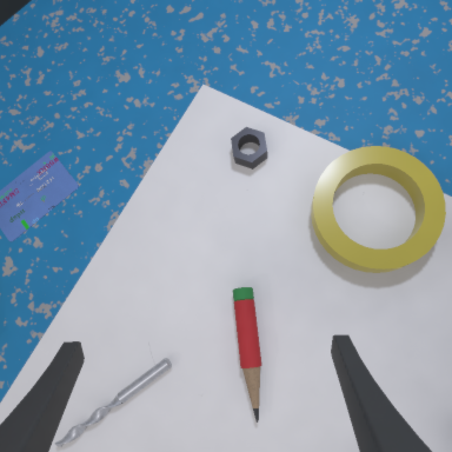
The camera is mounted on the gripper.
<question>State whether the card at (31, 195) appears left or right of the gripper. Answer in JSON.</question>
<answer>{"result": "left"}</answer>
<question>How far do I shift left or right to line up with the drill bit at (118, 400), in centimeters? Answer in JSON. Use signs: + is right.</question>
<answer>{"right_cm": -8.6}</answer>
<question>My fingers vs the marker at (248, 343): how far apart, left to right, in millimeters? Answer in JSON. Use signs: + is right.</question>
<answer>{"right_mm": 24}</answer>
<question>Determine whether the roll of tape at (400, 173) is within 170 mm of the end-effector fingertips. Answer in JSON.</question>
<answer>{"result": false}</answer>
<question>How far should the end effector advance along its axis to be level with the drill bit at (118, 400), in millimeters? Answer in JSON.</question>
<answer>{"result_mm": 111}</answer>
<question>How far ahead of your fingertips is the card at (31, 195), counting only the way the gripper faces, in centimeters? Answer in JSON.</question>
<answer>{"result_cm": 25.1}</answer>
